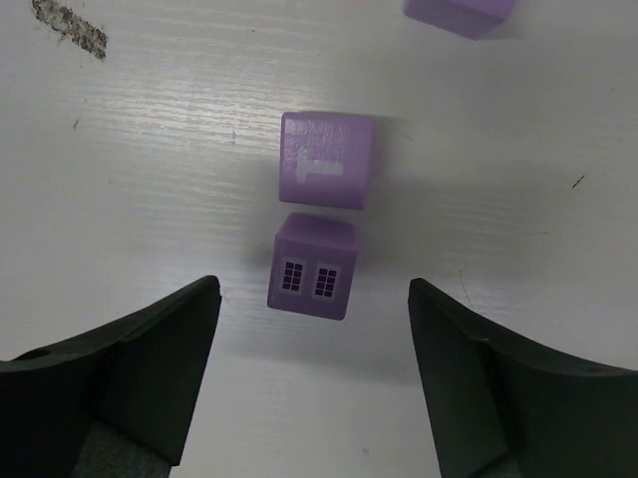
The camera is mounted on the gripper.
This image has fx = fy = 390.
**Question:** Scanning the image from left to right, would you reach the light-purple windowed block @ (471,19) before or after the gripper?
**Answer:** after

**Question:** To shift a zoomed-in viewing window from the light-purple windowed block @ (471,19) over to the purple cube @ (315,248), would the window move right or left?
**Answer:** left

